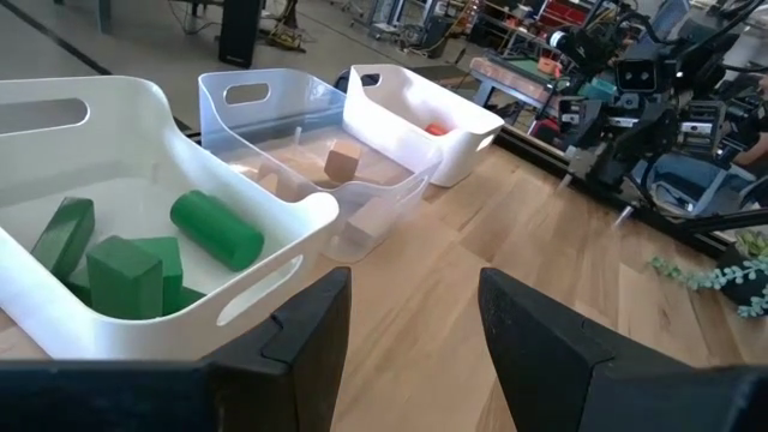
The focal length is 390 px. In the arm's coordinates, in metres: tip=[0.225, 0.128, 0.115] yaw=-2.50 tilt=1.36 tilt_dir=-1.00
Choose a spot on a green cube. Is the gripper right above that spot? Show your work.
Green cube: pixel (124, 268)
Going straight down, the gripper lands: below the picture
Gap right in the picture ≈ -0.101 m
Gap up in the picture ≈ 0.037 m
Picture right, in the arm's axes = (cos(yaw), sin(yaw)) = (cos(-2.50), sin(-2.50)) = (-0.801, -0.598)
Picture up, in the arm's axes = (-sin(yaw), cos(yaw)) = (0.598, -0.801)
Move = gap right × picture right + gap up × picture up = -0.101 × (-0.801, -0.598) + 0.037 × (0.598, -0.801) = (0.103, 0.031) m
Goal = tip + move = (0.225, 0.128) + (0.103, 0.031) = (0.328, 0.159) m
Length of the move = √(0.103² + 0.031²) = 0.108 m
Lined up (within 0.02 m)? 0.108 ≥ 0.02, so no
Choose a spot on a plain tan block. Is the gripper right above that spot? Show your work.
Plain tan block: pixel (342, 161)
Going straight down, the gripper lands: below the picture
Gap right in the picture ≈ -0.025 m
Gap up in the picture ≈ 0.257 m
Picture right, in the arm's axes = (cos(yaw), sin(yaw)) = (cos(-2.50), sin(-2.50)) = (-0.801, -0.598)
Picture up, in the arm's axes = (-sin(yaw), cos(yaw)) = (0.598, -0.801)
Move = gap right × picture right + gap up × picture up = -0.025 × (-0.801, -0.598) + 0.257 × (0.598, -0.801) = (0.174, -0.191) m
Goal = tip + move = (0.225, 0.128) + (0.174, -0.191) = (0.399, -0.063) m
Length of the move = √(0.174² + (-0.191)²) = 0.258 m
Lined up (within 0.02 m)? 0.258 ≥ 0.02, so no
